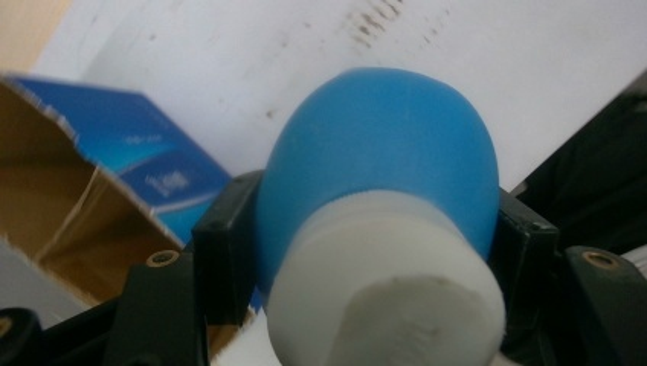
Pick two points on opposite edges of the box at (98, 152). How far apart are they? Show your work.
Physical span ≈ 18.8 cm
Opposite edges: (21, 250), (143, 96)
Span in the image = √((143 - 21)² + (250 - 96)²) = 196 px
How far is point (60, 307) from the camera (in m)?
0.463
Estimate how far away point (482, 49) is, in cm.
34.2
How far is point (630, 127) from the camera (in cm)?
44.4
